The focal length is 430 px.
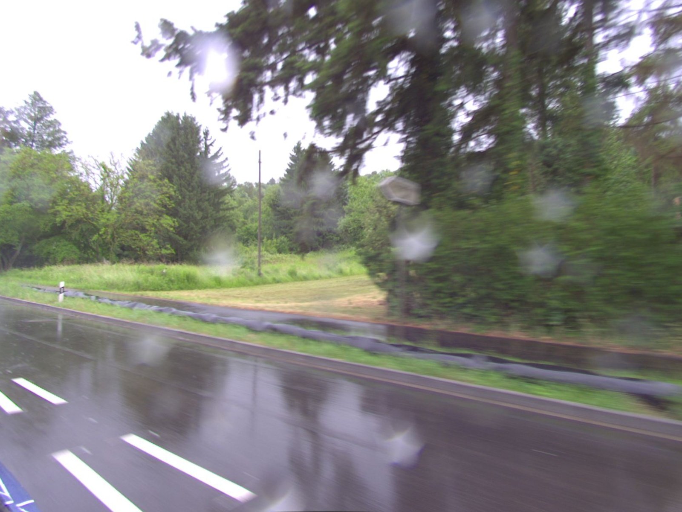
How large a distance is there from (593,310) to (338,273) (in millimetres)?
38320

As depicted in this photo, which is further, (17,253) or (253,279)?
(17,253)

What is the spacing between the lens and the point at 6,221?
4542 centimetres

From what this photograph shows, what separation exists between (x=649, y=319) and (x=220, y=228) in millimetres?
57625

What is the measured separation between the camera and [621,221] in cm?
748

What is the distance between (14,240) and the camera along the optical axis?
39523 millimetres

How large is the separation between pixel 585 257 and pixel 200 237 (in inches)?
2067

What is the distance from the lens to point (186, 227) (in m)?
53.6

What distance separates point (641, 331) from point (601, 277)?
3.58 ft

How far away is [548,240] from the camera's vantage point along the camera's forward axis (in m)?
8.23

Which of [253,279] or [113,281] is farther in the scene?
[253,279]

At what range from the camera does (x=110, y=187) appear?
4307 centimetres

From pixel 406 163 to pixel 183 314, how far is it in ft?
24.9

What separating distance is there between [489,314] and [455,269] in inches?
47.5

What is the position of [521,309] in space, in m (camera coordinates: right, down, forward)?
(3.73, 1.08, 8.93)

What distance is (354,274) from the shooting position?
48004 millimetres

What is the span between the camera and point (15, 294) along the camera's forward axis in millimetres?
19307

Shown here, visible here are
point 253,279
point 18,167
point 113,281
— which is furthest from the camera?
point 18,167

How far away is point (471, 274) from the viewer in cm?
916

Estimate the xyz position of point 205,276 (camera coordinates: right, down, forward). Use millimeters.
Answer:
(-9894, 1459, 30681)

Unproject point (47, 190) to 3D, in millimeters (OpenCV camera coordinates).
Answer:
(-30050, -6499, 42519)

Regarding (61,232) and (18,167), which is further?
(61,232)

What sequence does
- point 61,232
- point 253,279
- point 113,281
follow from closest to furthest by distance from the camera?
point 113,281, point 253,279, point 61,232
